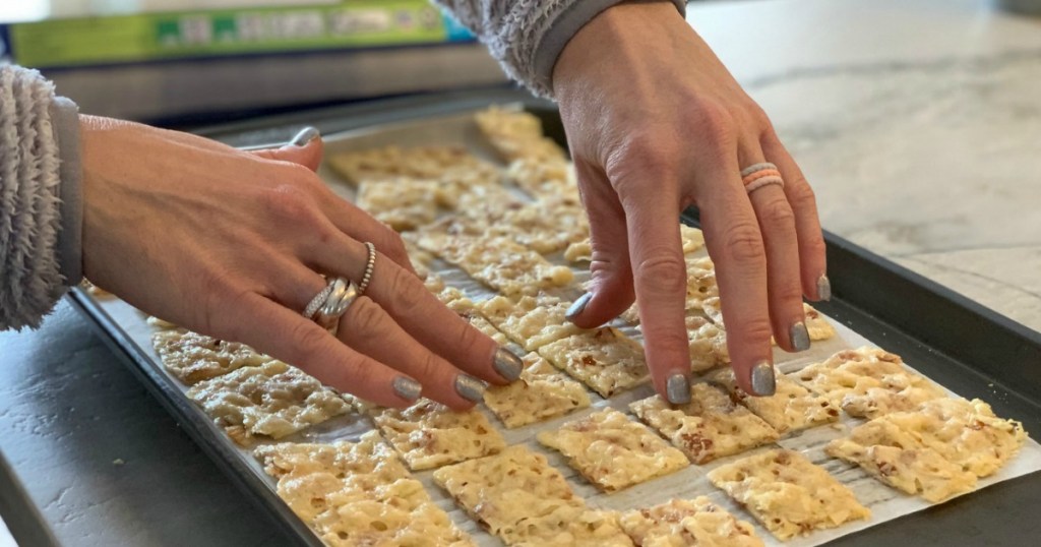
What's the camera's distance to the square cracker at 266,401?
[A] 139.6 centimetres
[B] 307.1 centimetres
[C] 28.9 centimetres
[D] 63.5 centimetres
[D]
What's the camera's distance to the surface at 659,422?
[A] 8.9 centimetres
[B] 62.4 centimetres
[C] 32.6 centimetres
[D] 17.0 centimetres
[B]
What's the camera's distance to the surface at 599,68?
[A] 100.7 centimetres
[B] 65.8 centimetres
[B]
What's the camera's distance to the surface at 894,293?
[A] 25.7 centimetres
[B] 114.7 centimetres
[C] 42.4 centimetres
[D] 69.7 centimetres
[D]
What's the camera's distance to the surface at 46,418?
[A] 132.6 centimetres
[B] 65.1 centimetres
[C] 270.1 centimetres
[B]
